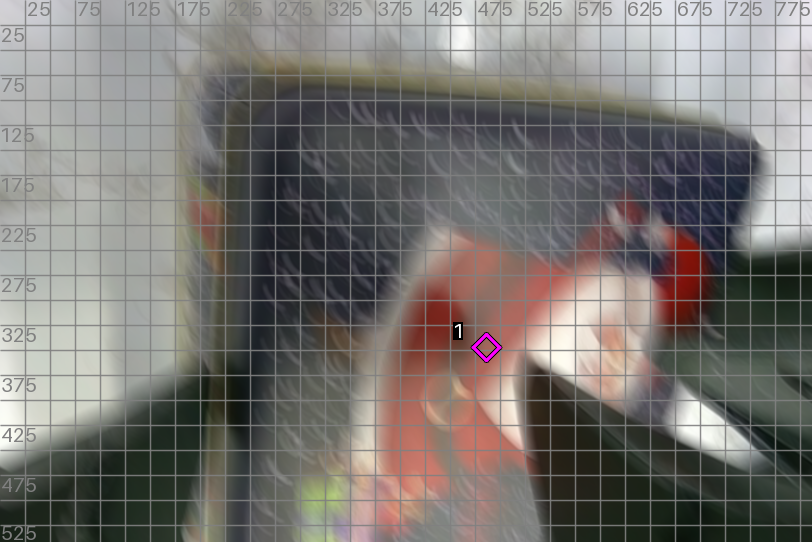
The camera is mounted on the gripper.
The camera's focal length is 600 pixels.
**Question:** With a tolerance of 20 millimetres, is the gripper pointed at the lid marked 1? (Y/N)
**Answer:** N

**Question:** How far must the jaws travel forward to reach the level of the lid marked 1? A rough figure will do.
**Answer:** 12 millimetres from the fingertips.

